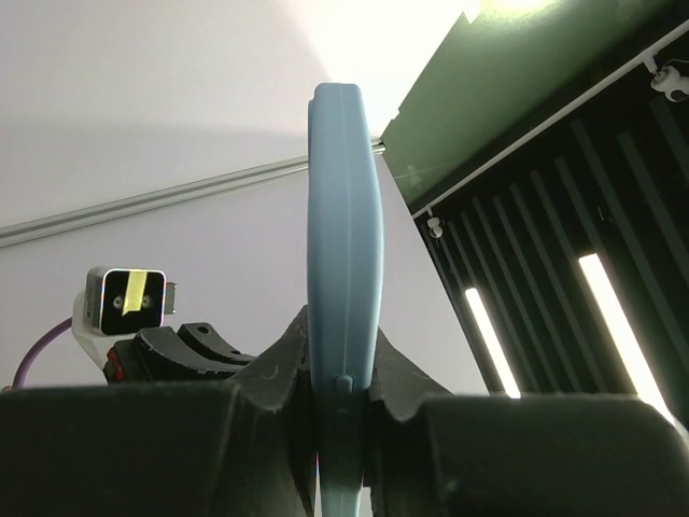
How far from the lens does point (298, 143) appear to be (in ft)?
3.007

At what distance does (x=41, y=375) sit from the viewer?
0.732 meters

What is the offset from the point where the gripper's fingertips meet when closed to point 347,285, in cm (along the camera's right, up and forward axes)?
(0.2, 1.5, -7.1)

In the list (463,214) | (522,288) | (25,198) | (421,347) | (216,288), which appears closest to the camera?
(25,198)

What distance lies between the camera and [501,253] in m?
2.440

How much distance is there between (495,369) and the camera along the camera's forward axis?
2684mm

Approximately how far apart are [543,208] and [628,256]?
0.479 m

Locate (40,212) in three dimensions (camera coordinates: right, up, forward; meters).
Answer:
(-0.560, 0.091, 0.760)

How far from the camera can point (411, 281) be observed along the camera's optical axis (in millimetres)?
992

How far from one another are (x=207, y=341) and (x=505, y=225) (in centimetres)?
233.0

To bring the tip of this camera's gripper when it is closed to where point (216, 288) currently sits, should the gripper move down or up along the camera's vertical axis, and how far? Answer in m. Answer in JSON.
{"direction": "down", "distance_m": 0.034}

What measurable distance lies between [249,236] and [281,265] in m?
0.094

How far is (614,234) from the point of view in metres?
1.894

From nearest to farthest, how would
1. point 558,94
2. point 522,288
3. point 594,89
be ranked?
point 594,89, point 558,94, point 522,288

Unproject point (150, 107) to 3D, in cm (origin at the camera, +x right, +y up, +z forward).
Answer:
(-28.7, 22.8, 61.0)

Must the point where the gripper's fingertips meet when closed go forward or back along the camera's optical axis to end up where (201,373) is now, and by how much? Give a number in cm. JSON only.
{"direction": "forward", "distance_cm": 6.5}

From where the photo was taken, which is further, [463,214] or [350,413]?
[463,214]

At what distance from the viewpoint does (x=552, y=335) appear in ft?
7.321

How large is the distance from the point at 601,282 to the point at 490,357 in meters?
0.969

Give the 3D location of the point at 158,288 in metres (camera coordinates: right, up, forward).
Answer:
(-0.127, -0.017, 0.284)

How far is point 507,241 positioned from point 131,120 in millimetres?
2234

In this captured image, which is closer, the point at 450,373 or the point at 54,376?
the point at 54,376

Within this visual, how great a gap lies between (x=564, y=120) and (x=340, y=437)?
7.240ft

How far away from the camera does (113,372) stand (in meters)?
0.230

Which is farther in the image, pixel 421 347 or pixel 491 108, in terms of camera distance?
pixel 491 108

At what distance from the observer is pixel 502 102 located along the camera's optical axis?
75.80 inches

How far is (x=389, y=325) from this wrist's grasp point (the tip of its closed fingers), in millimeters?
813
